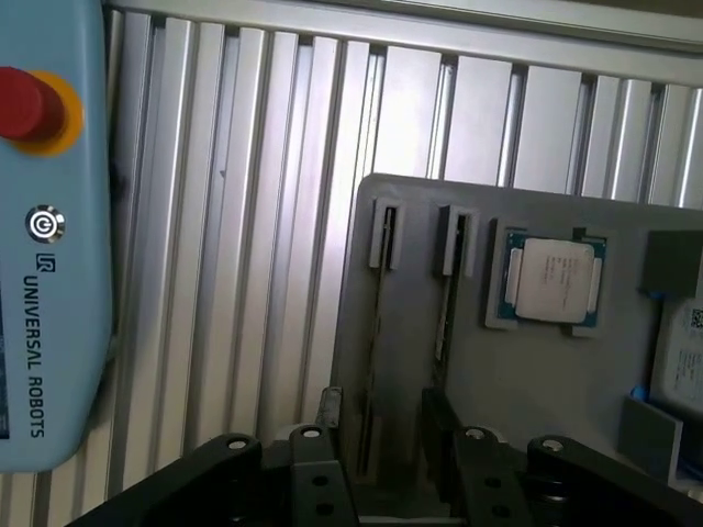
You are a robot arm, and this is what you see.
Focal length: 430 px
Query: what depth is the surface at (177,344) at
Measure in m. Reply in plain English.
Result: I'd say 0.24 metres.
Query: what depth is the surface at (194,260) at
Measure in m. Reply in plain English.
Result: I'd say 0.24 metres.
Query: what depth is the surface at (576,349) at
Measure in m. Reply in plain English.
Result: I'd say 0.24 metres.
Query: what depth is the surface at (410,320) at
Measure in m. Reply in plain English.
Result: I'd say 0.24 metres.
Query: what depth is the surface at (383,508) at
Measure in m. Reply in plain English.
Result: I'd say 0.24 metres.
Query: what depth is the surface at (171,240) at
Measure in m. Reply in plain English.
Result: I'd say 0.24 metres.
Query: Depth reading at the surface at (598,56), in m? Reply in plain English.
Result: I'd estimate 0.24 metres.
Query: Distance of the surface at (598,56) relative to the surface at (383,508), in m? Reply in plain English.
Result: Roughly 0.28 metres in a straight line.
